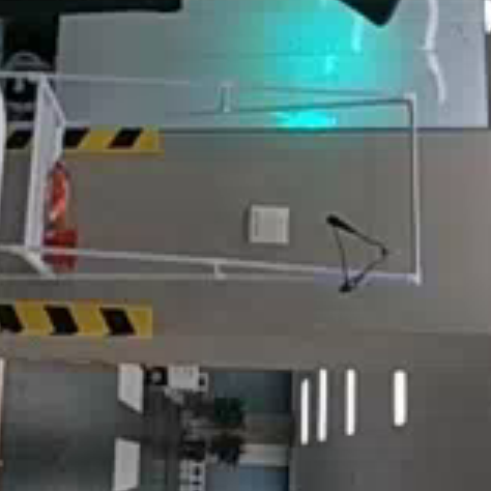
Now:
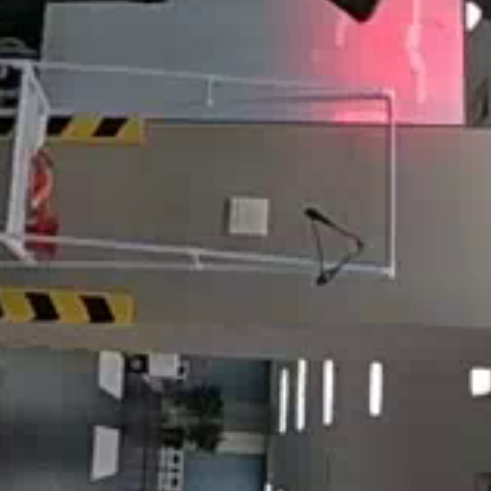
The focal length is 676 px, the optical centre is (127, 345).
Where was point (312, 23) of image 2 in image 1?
[328, 28]
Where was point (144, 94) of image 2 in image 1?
[159, 103]
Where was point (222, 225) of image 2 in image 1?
[242, 234]
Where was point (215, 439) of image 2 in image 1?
[237, 451]
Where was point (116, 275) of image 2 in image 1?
[136, 286]
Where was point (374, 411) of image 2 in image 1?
[398, 421]
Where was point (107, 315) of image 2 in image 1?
[127, 327]
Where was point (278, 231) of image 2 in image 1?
[299, 240]
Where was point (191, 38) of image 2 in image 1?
[206, 48]
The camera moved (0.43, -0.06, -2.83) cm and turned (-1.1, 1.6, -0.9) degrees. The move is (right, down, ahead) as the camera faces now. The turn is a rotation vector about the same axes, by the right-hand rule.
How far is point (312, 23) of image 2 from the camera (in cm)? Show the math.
In image 1: (328, 28)
Lens distortion: small
Corrected for the turn = (328, 28) rotated by (1.1, -1.6, 0.9) degrees = (314, 18)
Disparity in y = 18 - 23 = -5 px, too small to triangulate
Estimated depth: about 235.8 cm
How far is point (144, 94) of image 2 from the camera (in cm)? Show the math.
In image 1: (159, 103)
Lens distortion: small
Corrected for the turn = (159, 103) rotated by (1.1, -1.6, 0.9) degrees = (144, 89)
Disparity in y = 89 - 94 = -5 px, too small to triangulate
Estimated depth: about 233.4 cm
